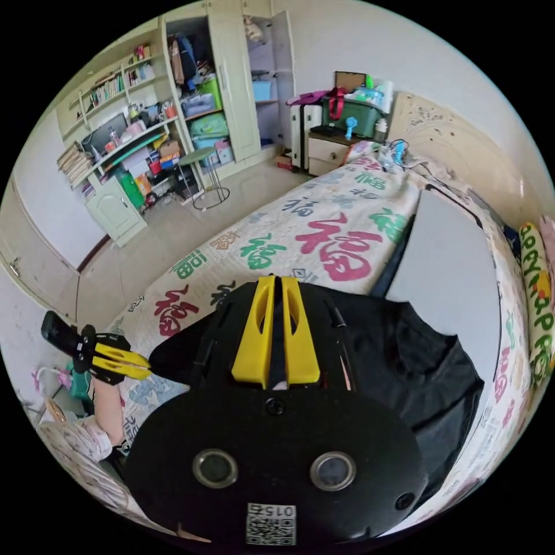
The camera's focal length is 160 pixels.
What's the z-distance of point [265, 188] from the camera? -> I'd say 207.9 cm.
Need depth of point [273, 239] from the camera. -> Looks like 47.1 cm.
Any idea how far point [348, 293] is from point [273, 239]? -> Roughly 26.4 cm.
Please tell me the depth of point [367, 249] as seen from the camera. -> 41.3 cm, roughly.
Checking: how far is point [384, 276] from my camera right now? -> 35.2 cm from the camera.
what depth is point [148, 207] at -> 215.8 cm, roughly.
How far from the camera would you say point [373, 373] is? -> Approximately 23.8 cm.
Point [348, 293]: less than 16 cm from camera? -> No.
